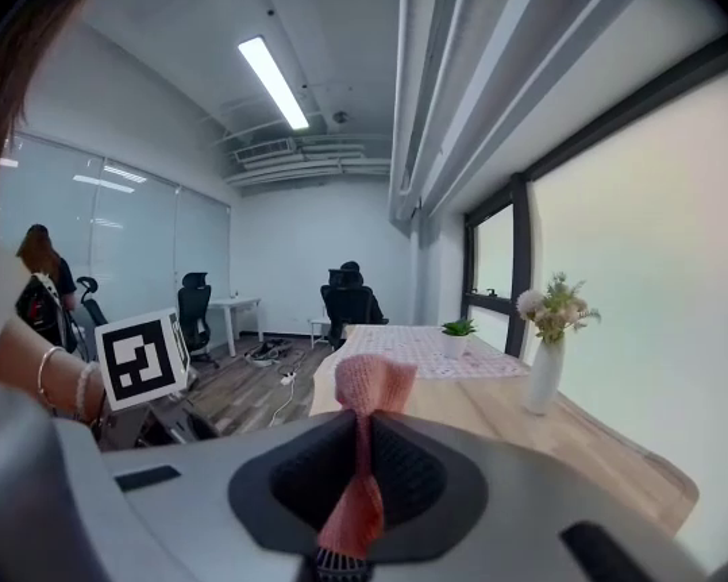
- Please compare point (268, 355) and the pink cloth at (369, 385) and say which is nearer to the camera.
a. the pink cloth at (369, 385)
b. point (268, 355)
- a
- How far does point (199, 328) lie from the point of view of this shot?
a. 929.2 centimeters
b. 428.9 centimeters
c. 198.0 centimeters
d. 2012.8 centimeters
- c
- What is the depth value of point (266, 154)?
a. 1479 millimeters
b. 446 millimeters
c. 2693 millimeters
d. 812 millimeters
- c
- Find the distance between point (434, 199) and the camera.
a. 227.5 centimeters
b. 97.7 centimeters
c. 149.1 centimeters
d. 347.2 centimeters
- a
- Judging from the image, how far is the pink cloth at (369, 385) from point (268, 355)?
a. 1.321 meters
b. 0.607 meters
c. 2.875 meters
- c
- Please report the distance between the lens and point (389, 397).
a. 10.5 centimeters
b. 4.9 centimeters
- a
